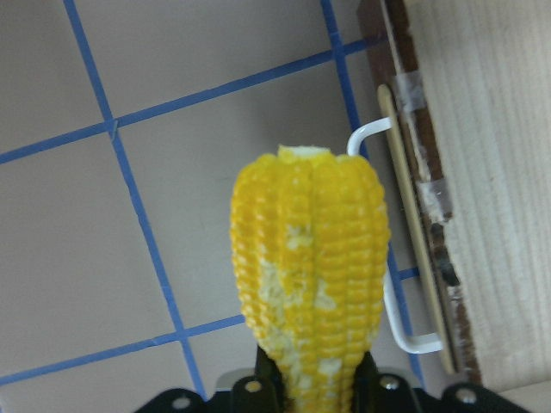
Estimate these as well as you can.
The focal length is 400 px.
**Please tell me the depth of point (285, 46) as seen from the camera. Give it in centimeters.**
About 39.1 cm.

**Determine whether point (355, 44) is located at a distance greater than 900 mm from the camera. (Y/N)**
N.

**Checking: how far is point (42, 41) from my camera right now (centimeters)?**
Roughly 39.5 cm.

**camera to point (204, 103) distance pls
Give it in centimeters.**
I'd estimate 40.1 cm.

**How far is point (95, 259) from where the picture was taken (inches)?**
It's 17.0 in away.

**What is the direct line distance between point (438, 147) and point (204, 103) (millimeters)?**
Around 253 mm, point to point.

